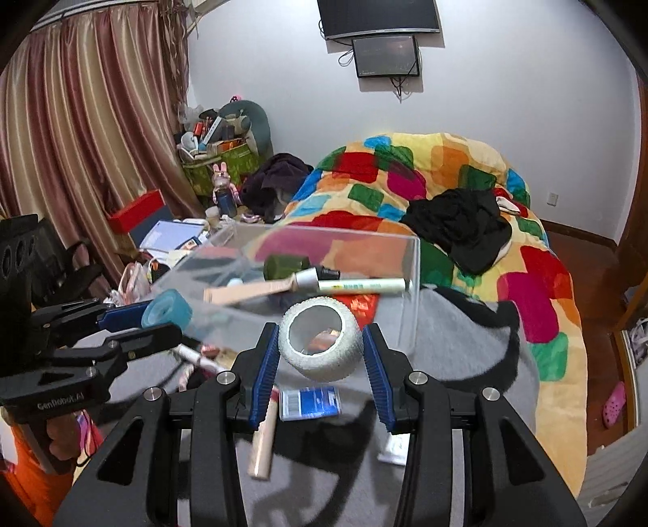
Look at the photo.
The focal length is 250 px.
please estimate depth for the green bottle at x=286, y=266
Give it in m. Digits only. 0.310
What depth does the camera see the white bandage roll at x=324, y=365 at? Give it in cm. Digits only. 10.0
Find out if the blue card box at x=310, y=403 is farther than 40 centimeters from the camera No
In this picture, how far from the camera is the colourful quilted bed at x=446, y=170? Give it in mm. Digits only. 715
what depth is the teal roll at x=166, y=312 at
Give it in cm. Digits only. 14.5
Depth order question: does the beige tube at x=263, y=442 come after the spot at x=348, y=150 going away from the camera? No
